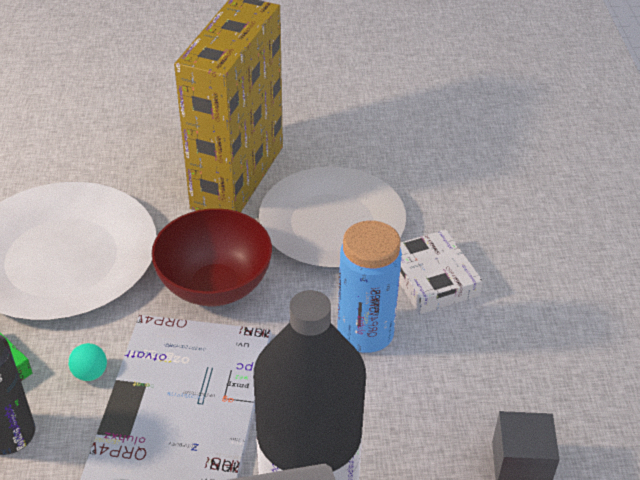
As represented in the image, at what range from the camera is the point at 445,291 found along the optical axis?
1.111m

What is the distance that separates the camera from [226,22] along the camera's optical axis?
3.764 feet

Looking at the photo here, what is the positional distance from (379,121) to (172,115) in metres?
0.289

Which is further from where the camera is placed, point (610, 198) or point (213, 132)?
point (610, 198)

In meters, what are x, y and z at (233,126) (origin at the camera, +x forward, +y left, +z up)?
(1.135, 0.099, 0.130)

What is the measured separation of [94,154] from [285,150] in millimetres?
254

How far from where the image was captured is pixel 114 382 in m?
1.047

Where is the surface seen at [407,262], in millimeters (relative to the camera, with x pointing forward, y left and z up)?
(1142, -101, -26)

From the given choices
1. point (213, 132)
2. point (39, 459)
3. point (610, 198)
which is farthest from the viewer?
point (610, 198)

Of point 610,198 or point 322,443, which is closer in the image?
point 322,443

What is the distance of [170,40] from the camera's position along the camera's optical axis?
1512 millimetres

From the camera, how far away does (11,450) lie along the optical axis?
975mm

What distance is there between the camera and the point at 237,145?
45.81 inches

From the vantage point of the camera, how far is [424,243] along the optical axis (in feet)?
3.822

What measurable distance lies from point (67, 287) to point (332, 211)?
0.334m

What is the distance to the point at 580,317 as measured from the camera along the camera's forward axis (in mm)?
1121

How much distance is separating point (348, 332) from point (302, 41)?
61.0cm
